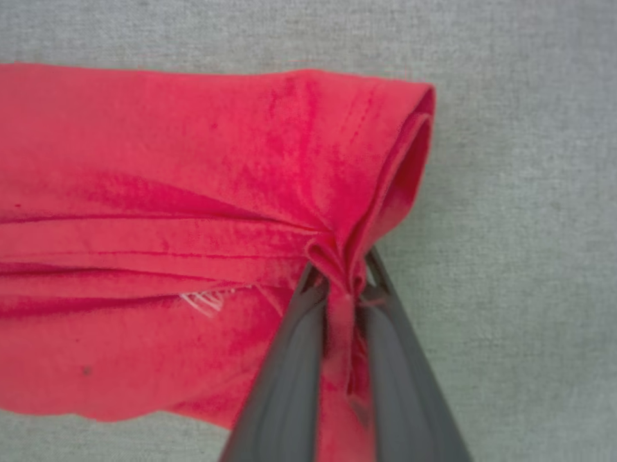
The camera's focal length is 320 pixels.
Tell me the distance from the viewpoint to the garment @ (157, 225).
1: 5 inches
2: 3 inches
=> 1
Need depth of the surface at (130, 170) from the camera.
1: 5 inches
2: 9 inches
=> 1
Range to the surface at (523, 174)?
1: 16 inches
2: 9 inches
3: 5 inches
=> 3
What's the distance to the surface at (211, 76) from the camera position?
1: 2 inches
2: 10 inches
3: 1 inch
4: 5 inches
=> 4
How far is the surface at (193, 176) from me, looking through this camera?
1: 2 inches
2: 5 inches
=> 2
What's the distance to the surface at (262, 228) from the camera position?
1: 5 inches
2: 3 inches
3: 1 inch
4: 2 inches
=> 1
